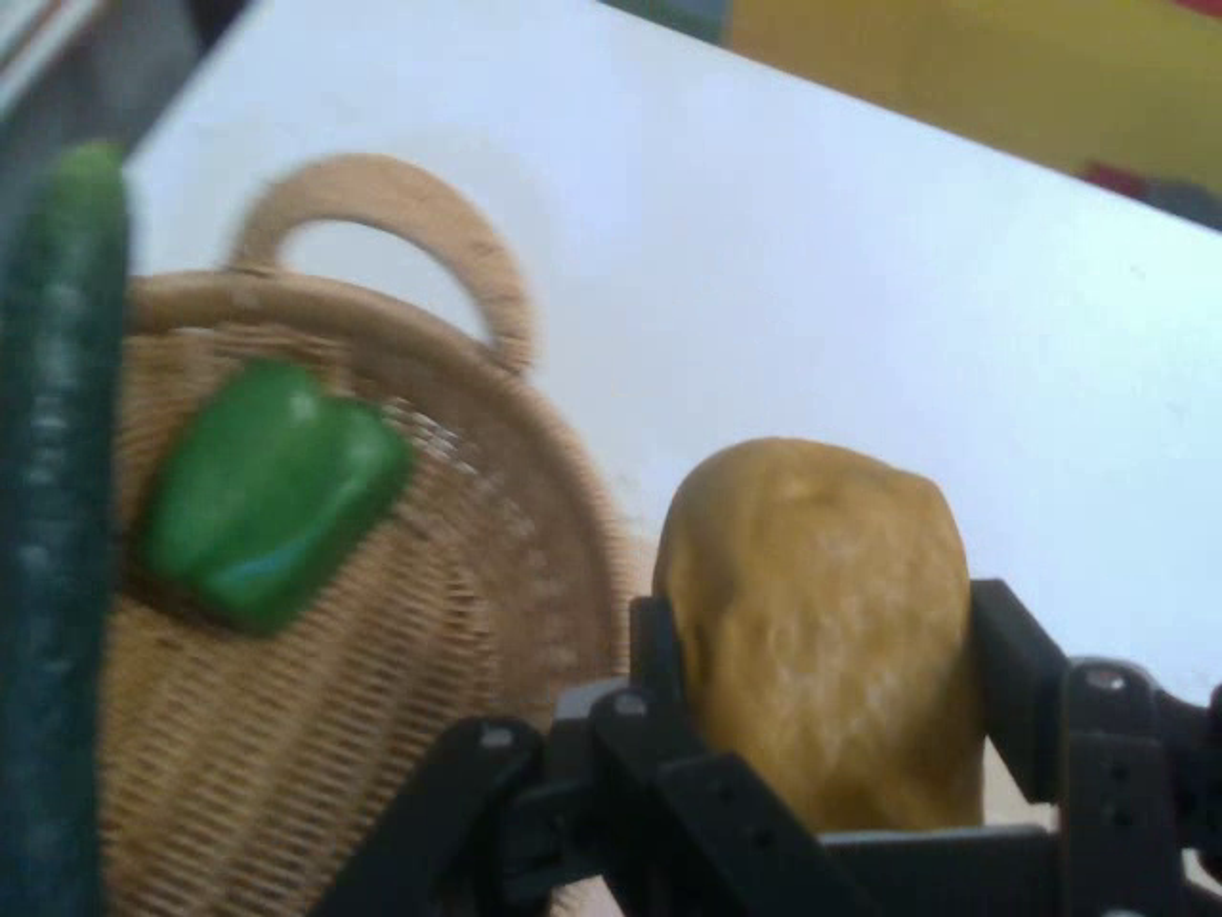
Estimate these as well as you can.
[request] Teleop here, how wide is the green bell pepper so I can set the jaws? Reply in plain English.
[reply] The green bell pepper: about 0.079m.
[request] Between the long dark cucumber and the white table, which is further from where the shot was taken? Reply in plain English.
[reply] The farther one is the white table.
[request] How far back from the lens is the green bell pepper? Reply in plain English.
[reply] About 0.366m from the camera.
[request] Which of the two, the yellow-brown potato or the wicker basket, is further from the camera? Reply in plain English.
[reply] The wicker basket is more distant.
